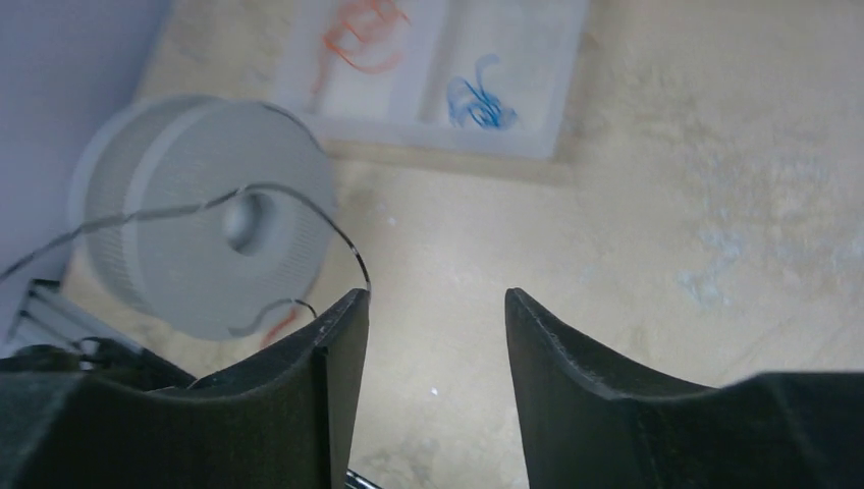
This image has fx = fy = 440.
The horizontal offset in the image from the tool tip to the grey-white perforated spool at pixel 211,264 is 17 centimetres left.
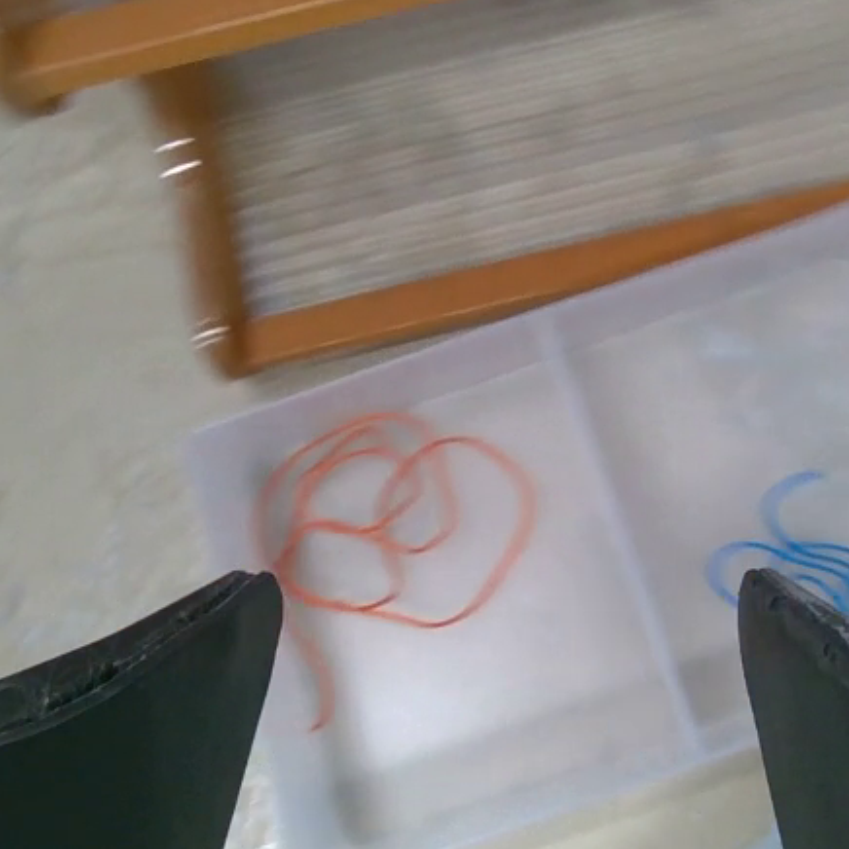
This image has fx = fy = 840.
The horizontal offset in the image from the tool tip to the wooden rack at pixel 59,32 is 13 centimetres left.
